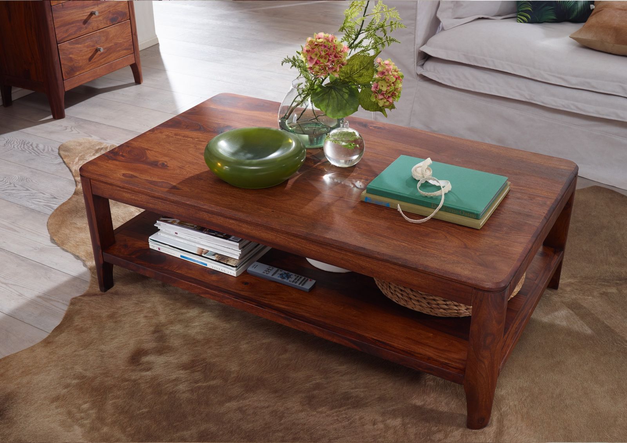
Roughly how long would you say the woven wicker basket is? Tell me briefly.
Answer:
Best guess, 0.35m.
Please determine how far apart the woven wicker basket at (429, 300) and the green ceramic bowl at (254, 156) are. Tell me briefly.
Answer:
About 0.59m.
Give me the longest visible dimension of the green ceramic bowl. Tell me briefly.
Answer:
I'd put the green ceramic bowl at 0.27m.
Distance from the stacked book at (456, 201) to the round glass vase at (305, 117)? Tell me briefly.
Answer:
About 0.58m, straight-line.
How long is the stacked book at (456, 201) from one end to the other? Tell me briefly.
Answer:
0.35m or so.
